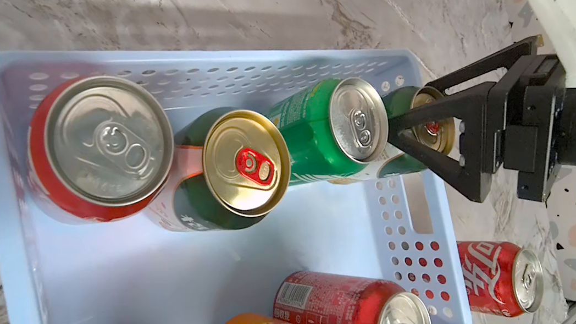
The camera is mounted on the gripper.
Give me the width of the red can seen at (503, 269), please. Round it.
~7 cm

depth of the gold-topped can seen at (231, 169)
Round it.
~19 cm

